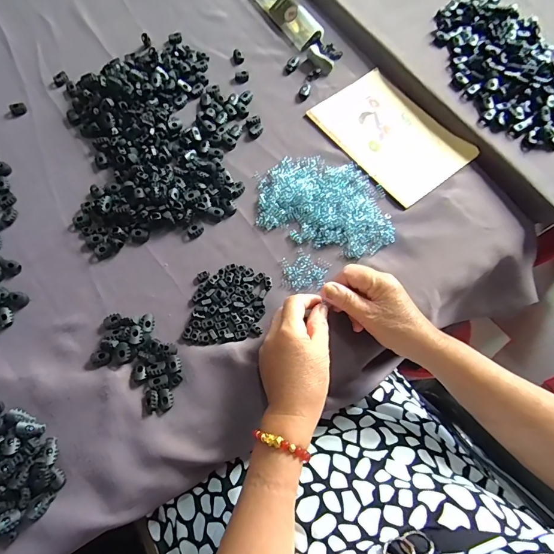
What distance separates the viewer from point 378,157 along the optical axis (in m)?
0.566

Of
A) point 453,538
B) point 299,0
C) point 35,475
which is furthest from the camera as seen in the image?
point 299,0

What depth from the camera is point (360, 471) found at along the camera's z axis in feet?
1.221

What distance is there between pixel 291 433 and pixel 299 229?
0.264m

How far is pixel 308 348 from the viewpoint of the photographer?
0.366 metres

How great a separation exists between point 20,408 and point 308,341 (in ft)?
1.043

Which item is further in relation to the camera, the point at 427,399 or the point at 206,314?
the point at 427,399

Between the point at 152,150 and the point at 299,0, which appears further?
the point at 299,0

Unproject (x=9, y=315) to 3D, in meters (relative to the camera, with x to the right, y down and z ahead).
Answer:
(-0.321, 0.046, 0.416)

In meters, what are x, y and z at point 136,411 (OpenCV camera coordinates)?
(-0.155, 0.147, 0.385)

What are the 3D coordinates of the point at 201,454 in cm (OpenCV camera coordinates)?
(-8.1, 18.9, 37.9)

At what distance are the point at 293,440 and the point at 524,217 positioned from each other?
1.477 feet

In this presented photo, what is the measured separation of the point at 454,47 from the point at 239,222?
0.455 m

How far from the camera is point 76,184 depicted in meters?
0.500

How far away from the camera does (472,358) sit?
1.288 feet

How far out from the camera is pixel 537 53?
24.30 inches

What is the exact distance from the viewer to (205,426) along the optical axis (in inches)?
15.15

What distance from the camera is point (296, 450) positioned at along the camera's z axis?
12.88 inches

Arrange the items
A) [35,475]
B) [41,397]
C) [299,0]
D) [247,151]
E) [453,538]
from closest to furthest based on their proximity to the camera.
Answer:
[453,538]
[35,475]
[41,397]
[247,151]
[299,0]

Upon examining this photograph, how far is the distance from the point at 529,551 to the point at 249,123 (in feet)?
1.809

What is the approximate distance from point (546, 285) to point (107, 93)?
4.001 feet

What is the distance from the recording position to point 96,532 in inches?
13.81

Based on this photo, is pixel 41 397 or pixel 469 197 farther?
pixel 469 197
